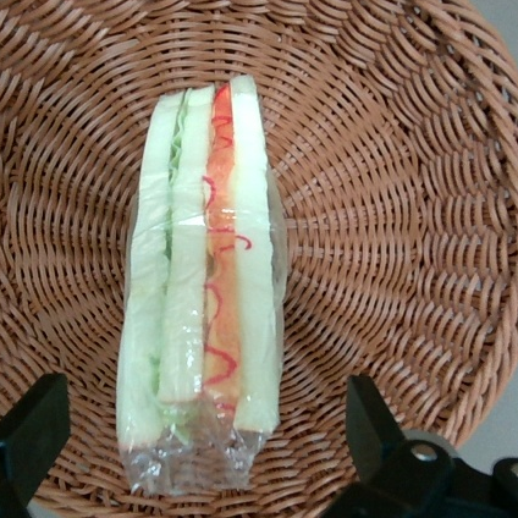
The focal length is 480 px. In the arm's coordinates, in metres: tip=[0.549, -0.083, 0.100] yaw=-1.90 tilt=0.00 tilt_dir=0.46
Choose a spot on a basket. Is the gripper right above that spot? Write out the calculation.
Basket: at (32, 75)
Where the gripper would land: (211, 382)
Error right in the image ≈ -0.087 m
Error up in the image ≈ 0.116 m
Image right, in the arm's axes = (cos(yaw), sin(yaw)) = (cos(-1.90), sin(-1.90)) = (-0.323, -0.946)
Image up, in the arm's axes = (-sin(yaw), cos(yaw)) = (0.946, -0.323)
Move = error right × image right + error up × image up = -0.087 × (-0.323, -0.946) + 0.116 × (0.946, -0.323) = (0.138, 0.045) m
Target = tip + move = (0.549, -0.083) + (0.138, 0.045) = (0.687, -0.038) m
Distance to move = √(0.138² + 0.045²) = 0.145 m
Lined up (within 0.02 m)? 0.145 ≥ 0.02, so no
